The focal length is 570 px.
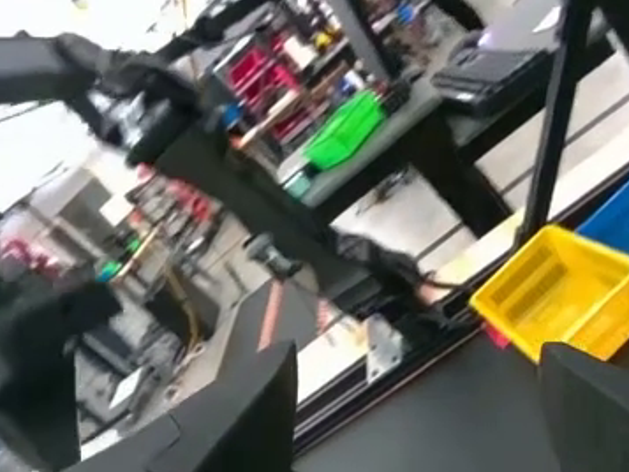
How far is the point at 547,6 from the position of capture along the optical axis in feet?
3.643

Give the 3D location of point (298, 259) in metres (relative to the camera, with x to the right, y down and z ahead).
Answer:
(-0.015, 0.025, 0.595)

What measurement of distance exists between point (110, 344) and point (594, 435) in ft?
15.117

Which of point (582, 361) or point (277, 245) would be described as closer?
point (582, 361)

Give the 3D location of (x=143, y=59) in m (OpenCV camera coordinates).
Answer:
(-0.138, -0.144, 0.488)

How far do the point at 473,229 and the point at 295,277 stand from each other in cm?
55.6

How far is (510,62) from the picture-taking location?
36.72 inches

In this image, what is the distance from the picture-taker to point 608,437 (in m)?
0.075

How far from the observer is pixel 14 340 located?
27.1cm

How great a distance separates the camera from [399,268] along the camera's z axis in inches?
24.87

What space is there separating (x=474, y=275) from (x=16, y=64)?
49.4 cm

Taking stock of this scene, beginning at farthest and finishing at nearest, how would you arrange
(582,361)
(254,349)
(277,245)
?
(254,349)
(277,245)
(582,361)

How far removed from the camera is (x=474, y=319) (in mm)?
617

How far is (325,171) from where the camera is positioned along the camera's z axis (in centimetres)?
103.6

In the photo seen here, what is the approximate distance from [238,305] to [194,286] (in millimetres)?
405

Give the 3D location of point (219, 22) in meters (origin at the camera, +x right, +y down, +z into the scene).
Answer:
(-0.172, -0.394, 1.095)

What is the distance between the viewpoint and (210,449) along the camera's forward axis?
0.213 ft

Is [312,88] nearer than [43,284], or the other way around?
[43,284]

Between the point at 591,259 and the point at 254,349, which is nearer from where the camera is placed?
the point at 591,259

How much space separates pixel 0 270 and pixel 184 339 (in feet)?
13.544

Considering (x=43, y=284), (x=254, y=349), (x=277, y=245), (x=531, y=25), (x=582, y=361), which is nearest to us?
(x=582, y=361)

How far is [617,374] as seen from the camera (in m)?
0.082

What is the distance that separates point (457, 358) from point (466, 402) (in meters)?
0.068
